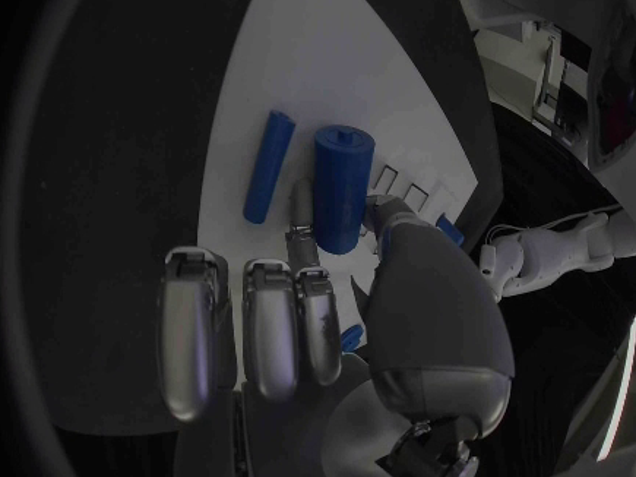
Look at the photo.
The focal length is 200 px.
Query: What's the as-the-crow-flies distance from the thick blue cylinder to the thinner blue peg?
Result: 4.0 cm
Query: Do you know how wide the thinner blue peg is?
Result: 1.4 cm
